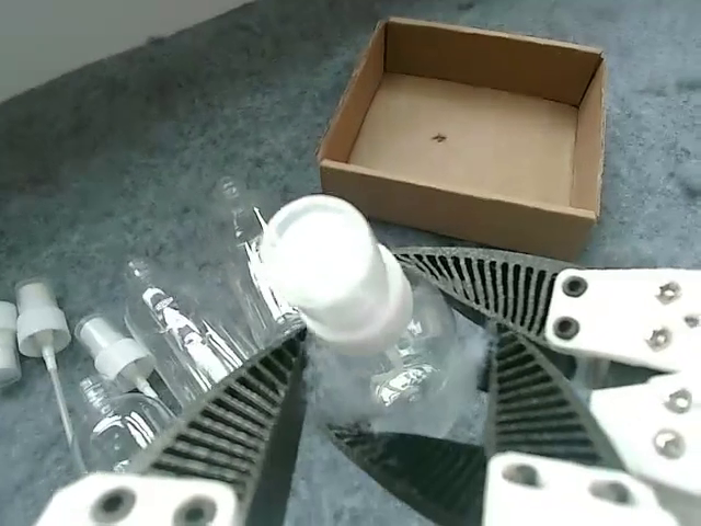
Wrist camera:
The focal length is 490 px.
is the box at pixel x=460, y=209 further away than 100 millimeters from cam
yes

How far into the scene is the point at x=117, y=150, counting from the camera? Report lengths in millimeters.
about 349 millimeters

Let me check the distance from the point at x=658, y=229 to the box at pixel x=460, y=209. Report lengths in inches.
about 4.9 inches

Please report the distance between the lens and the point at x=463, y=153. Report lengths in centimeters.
about 33.7 centimeters

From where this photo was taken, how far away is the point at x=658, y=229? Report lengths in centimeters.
about 29.8 centimeters

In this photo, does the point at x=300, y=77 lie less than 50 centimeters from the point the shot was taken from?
yes

